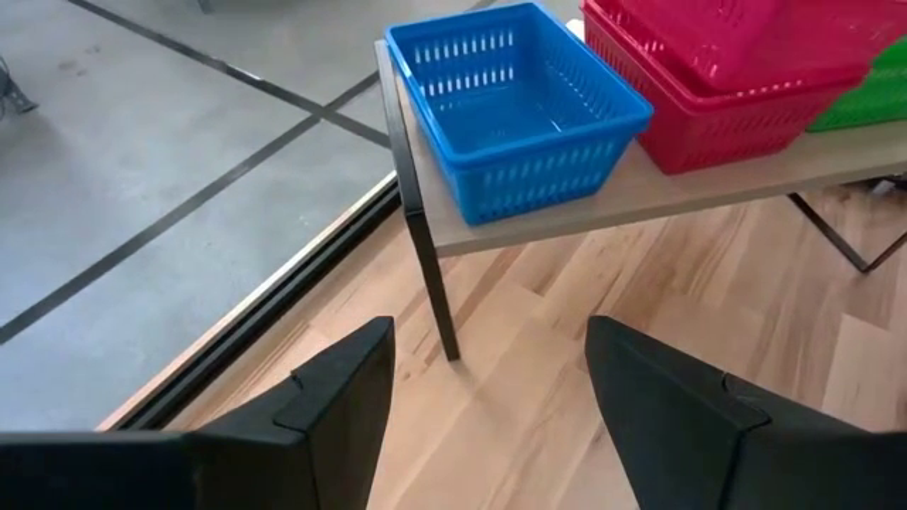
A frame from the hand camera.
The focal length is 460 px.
If an object sitting exactly at the photo's centre swapped places with the green basket at column 870, row 105, which way would the green basket at column 870, row 105 move, right or left? left
Hooking the red basket at column 710, row 129 and towing it rightward across the picture would take it which way, toward the centre or away from the centre? away from the centre
